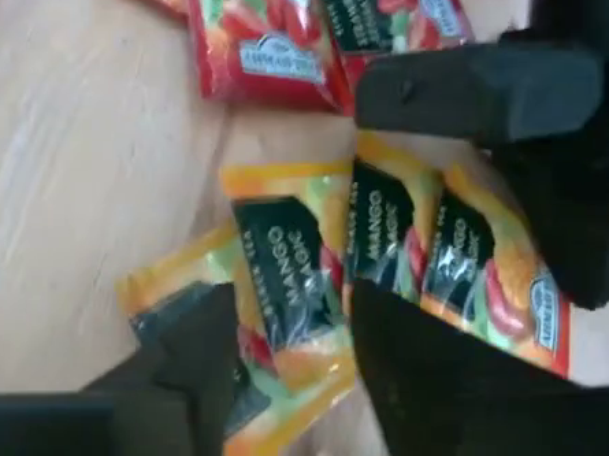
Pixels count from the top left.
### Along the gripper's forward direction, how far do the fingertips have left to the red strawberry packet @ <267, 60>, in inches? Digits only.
2.6

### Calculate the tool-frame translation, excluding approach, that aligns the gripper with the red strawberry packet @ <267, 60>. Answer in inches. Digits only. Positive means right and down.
-0.2, -2.1

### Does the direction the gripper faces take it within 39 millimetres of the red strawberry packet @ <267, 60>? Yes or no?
No

